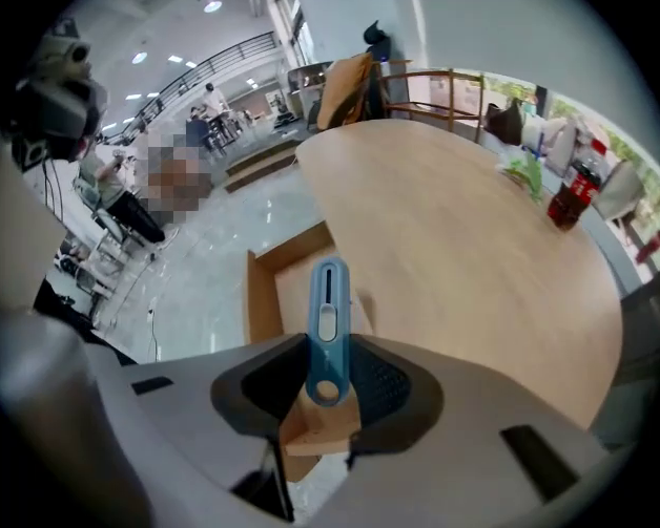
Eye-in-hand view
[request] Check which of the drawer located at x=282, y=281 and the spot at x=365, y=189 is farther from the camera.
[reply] The drawer located at x=282, y=281 sits farther back.
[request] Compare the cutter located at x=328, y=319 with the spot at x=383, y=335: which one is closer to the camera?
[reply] The nearer one is the cutter located at x=328, y=319.
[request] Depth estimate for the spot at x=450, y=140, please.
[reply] Depth: 0.321 m.
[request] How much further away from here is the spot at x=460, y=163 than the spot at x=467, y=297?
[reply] Approximately 0.116 m.
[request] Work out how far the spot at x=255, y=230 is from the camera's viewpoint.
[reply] Its depth is about 1.071 m.
